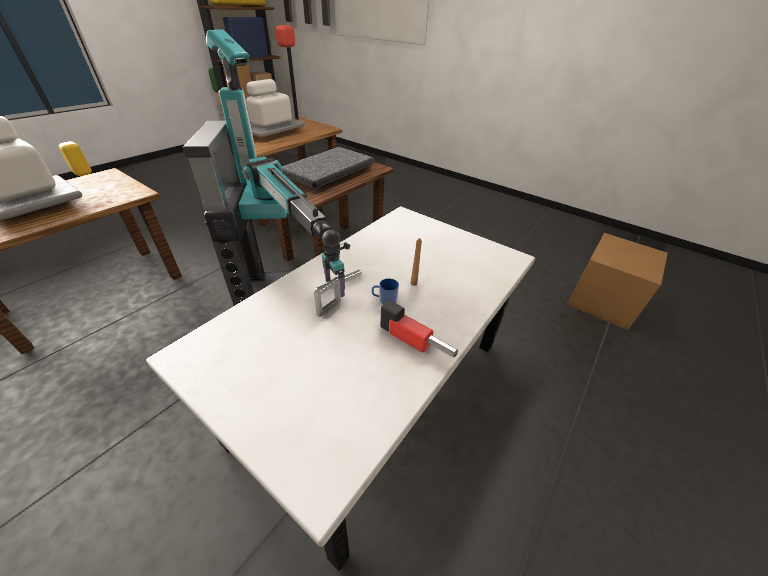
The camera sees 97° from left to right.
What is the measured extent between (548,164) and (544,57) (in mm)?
1056

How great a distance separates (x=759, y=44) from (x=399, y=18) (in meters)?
3.35

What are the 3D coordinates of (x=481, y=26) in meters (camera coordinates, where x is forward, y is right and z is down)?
(3.634, 1.039, -2.787)

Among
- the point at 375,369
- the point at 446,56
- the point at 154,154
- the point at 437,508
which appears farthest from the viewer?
the point at 154,154

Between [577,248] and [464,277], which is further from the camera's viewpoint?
[577,248]

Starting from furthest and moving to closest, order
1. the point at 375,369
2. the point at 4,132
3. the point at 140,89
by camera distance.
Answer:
the point at 140,89 → the point at 4,132 → the point at 375,369

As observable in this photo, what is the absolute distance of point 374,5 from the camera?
4187 millimetres

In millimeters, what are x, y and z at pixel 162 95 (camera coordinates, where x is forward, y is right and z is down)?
(4624, -3003, -2610)

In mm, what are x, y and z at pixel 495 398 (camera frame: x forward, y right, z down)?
(2096, 685, 679)

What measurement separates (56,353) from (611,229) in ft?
16.48

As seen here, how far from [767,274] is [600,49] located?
2.64 metres

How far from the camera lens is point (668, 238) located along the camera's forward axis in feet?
11.68

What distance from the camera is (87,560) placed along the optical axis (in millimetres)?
1433

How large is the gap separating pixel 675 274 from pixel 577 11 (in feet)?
8.47

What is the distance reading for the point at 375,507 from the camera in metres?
1.62

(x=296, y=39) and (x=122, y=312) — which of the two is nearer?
(x=122, y=312)

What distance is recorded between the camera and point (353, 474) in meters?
1.02

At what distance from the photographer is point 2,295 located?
8.604 ft

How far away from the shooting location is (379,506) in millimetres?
1626

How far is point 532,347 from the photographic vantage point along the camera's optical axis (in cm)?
242.1

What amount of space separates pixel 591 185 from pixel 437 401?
10.344ft

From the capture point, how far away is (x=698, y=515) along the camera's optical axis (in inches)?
64.84

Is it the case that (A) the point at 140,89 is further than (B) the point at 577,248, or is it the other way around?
(A) the point at 140,89
